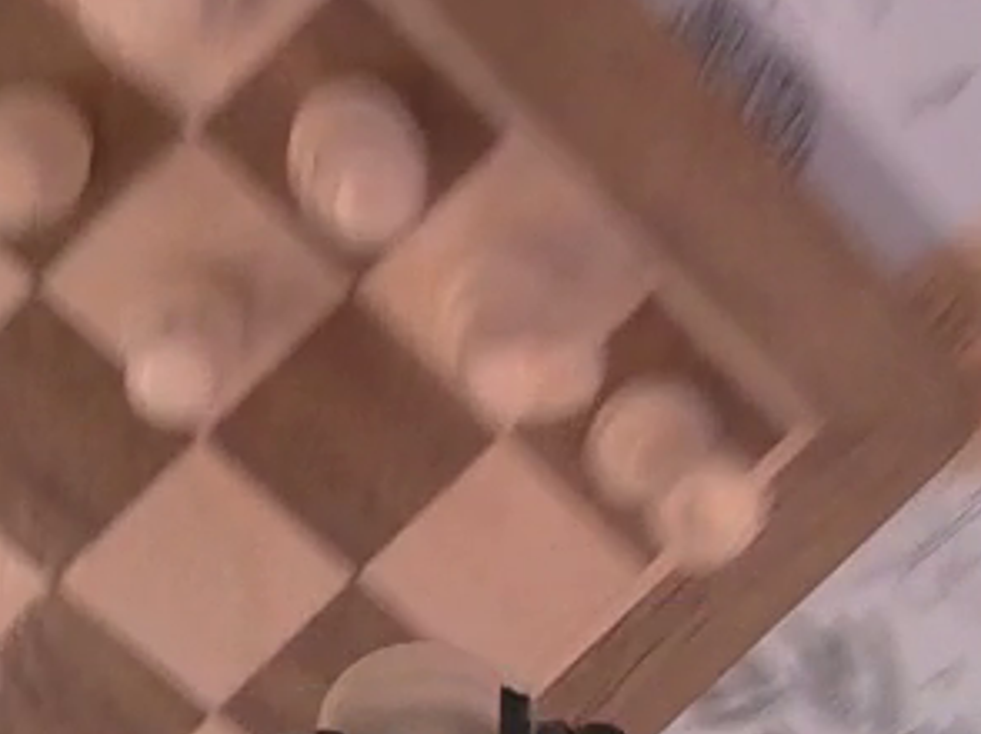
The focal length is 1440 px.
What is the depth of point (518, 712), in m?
0.095
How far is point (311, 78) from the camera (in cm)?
18.9
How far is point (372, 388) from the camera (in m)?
0.201
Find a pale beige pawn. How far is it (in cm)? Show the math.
Location: (31, 141)
Edge pixels: (1, 236), (51, 87)
Size in pixels = sqrt((51 - 1)^2 + (236 - 87)^2) = 157 px
Real size: about 2.0 cm
Distance from the camera = focal length * real size / size in pixels = 1440 * 2.0 / 157 = 18.3 cm
